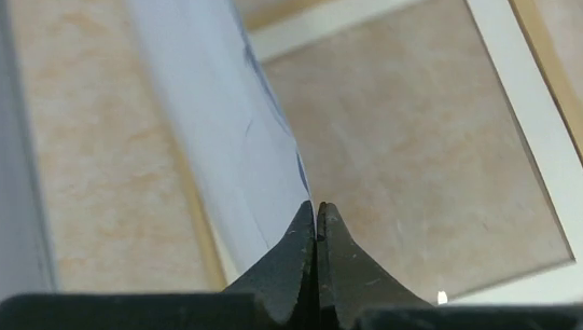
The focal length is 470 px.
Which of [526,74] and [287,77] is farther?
[287,77]

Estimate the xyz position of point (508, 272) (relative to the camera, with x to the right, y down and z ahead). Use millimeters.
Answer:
(213, 105, 445)

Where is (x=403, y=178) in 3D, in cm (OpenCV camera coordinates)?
(11.7, 1.4, 47.9)

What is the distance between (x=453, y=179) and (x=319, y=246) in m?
0.394

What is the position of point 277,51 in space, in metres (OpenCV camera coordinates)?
(-0.015, -0.129, 0.527)

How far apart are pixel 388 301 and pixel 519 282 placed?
425 millimetres

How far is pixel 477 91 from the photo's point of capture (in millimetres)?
469

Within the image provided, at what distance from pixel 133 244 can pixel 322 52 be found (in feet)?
1.007

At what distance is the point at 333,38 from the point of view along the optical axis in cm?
51.3

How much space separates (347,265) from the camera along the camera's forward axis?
93 mm

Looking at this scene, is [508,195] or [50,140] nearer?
[508,195]

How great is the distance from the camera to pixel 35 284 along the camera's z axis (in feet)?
1.906

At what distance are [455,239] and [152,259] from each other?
332 mm

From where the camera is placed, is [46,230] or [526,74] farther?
[46,230]

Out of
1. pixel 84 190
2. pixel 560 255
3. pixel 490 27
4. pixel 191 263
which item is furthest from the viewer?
pixel 84 190

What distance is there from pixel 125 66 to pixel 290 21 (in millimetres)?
210

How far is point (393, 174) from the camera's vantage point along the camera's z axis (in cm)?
48.2

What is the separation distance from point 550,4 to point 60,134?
57.8 cm

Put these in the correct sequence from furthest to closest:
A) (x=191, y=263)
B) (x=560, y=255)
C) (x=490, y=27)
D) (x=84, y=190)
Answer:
(x=84, y=190) > (x=191, y=263) > (x=490, y=27) > (x=560, y=255)

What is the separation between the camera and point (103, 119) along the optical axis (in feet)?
1.879

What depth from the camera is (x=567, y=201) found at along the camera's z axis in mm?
437

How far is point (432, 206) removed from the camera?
46.9 centimetres

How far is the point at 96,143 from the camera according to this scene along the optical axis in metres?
0.572
